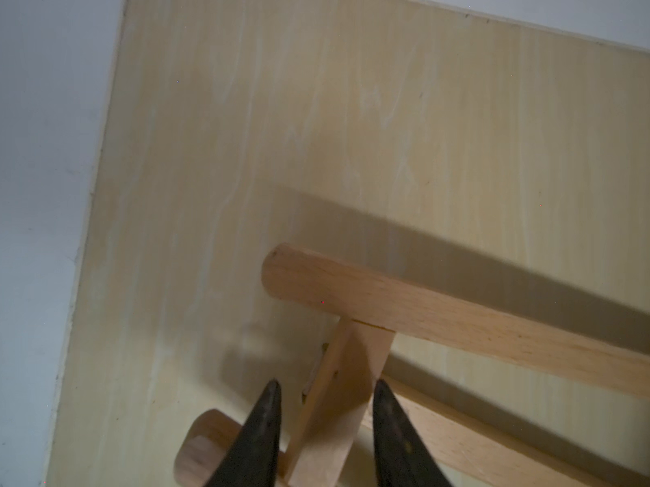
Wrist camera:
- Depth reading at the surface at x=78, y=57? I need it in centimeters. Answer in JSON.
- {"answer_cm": 13.2}
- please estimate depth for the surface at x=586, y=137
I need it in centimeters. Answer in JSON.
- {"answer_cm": 14.5}
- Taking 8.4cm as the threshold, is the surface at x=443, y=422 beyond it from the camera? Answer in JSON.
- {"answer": true}
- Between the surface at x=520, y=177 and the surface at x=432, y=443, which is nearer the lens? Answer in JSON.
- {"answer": "surface at x=432, y=443"}
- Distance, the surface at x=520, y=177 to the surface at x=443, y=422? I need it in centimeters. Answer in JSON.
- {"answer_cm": 11.7}
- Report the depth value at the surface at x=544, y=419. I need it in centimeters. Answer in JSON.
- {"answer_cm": 13.6}
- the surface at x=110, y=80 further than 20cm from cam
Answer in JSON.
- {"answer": false}
